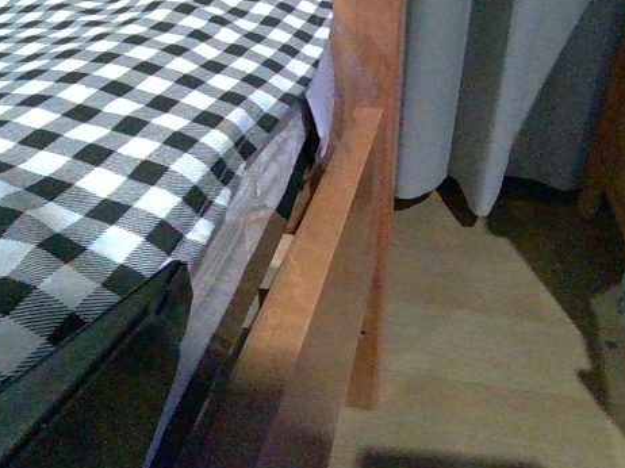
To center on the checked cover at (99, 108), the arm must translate left.
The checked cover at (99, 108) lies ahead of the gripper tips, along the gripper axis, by 12 cm.
